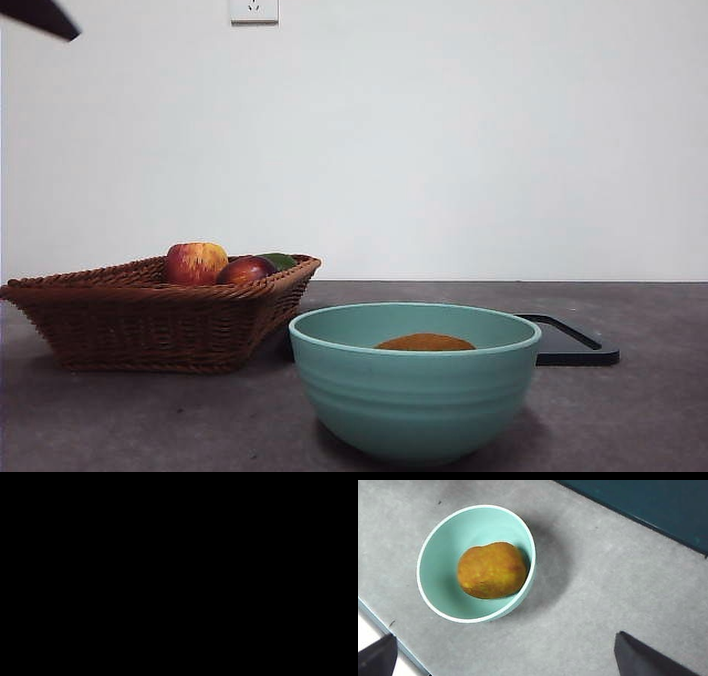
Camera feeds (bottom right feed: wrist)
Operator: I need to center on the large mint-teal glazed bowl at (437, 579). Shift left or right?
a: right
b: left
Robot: b
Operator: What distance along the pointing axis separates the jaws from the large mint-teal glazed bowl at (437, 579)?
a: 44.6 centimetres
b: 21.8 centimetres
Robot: b
